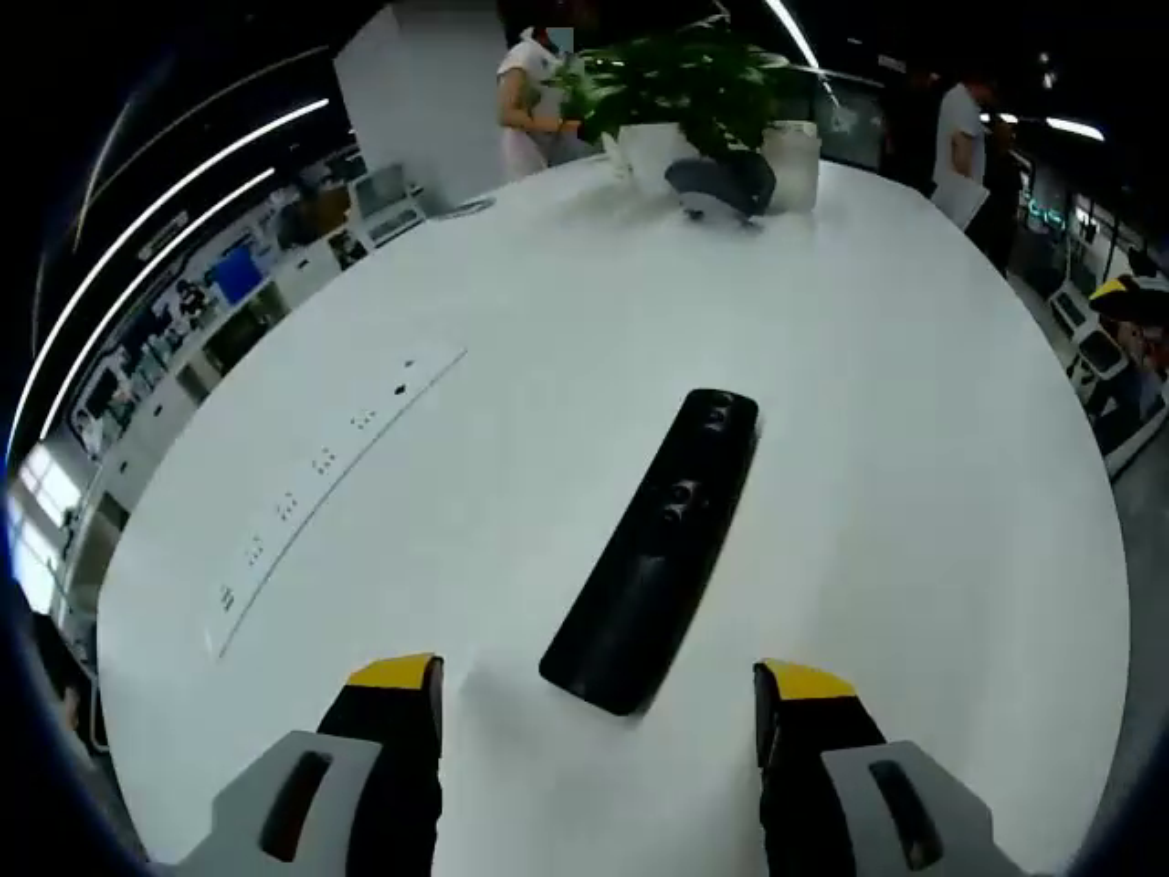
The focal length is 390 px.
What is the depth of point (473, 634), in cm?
14.3
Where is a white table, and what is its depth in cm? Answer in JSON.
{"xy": [914, 421], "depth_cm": 18.3}
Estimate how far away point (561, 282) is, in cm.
31.6
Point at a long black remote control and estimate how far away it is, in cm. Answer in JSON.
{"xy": [656, 547], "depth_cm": 14.3}
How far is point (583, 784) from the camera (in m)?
0.103
